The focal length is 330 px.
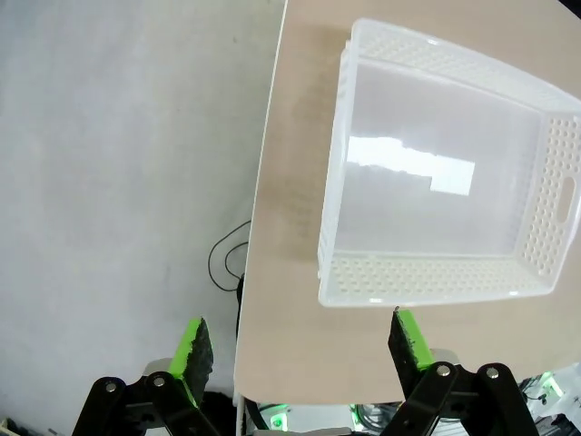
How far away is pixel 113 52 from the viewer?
0.967 metres

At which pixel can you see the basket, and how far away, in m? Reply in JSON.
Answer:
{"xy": [436, 276], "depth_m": 0.301}

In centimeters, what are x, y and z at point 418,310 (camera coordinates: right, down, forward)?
(14.9, 10.2, 35.6)

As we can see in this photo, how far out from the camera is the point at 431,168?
0.303 meters

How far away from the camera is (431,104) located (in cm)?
28.2

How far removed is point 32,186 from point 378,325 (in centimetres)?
142.3

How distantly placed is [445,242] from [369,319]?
0.120 meters

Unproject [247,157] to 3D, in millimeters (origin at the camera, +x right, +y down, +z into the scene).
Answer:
(-151, -230, 1139)

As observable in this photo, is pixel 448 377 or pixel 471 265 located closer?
pixel 448 377

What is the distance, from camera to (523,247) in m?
0.337

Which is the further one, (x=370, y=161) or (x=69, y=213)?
(x=69, y=213)

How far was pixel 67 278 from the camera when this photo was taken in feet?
4.042

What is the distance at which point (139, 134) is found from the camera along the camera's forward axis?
1.078 m

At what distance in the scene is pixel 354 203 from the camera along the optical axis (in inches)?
12.10

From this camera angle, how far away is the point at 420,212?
31.6 cm

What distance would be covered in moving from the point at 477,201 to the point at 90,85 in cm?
126.5

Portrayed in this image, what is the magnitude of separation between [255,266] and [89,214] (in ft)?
3.732

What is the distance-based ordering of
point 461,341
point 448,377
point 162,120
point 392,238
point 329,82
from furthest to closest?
1. point 162,120
2. point 461,341
3. point 392,238
4. point 329,82
5. point 448,377
